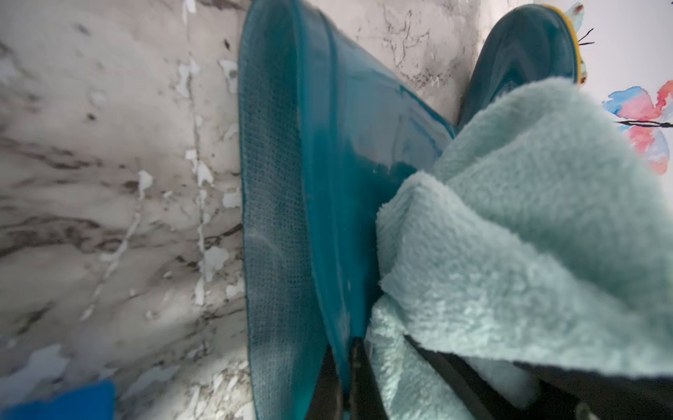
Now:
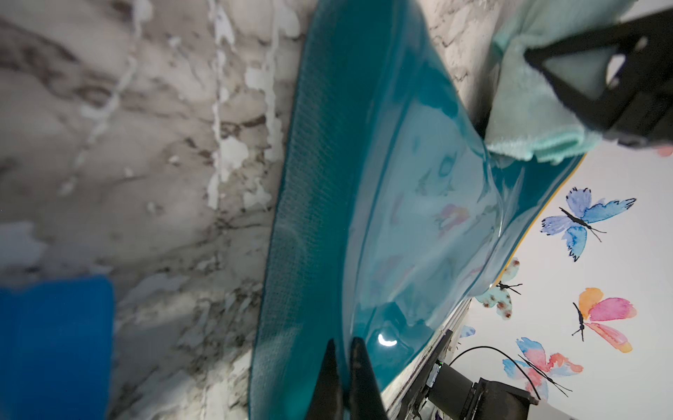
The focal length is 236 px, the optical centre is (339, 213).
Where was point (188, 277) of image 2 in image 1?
[180, 366]
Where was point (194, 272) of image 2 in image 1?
[184, 360]
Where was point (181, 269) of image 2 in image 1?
[173, 360]
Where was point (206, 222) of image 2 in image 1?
[195, 317]
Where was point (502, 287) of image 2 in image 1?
hidden
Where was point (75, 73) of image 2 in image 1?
[98, 234]
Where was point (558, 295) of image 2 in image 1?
hidden
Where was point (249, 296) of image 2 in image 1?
[236, 374]
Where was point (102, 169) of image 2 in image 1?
[113, 295]
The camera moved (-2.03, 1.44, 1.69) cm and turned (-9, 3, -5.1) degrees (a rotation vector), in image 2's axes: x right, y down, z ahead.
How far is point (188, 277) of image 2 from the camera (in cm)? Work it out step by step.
Same point in image 1: (180, 366)
Lens distortion: small, but non-square pixels can throw off triangulation
Depth ≈ 7.0 cm
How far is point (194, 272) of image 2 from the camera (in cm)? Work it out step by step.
Same point in image 1: (184, 360)
Lens distortion: small, but non-square pixels can throw off triangulation
Depth ≈ 7.1 cm
